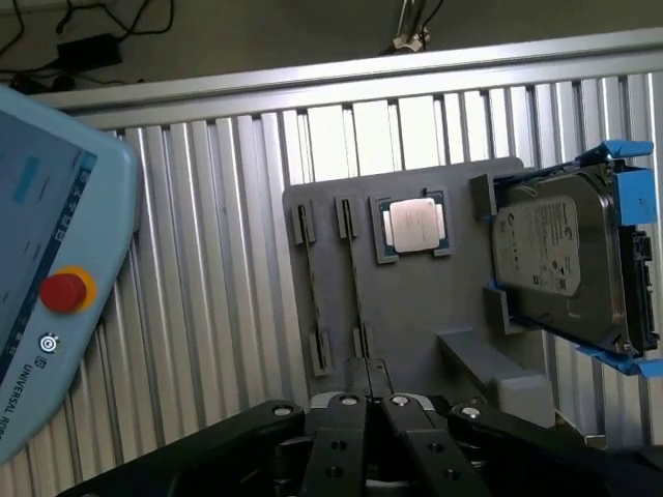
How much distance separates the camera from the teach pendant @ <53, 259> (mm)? Around 328 mm.
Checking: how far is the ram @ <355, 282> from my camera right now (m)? Estimated at 0.35 m.
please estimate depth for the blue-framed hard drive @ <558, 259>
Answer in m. About 0.25 m from the camera.
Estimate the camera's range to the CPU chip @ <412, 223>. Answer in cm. Around 34 cm.
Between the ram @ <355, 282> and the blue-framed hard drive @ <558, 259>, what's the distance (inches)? Roughly 6 in in a straight line.
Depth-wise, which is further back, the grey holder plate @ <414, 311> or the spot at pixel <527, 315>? The grey holder plate @ <414, 311> is the farther one.
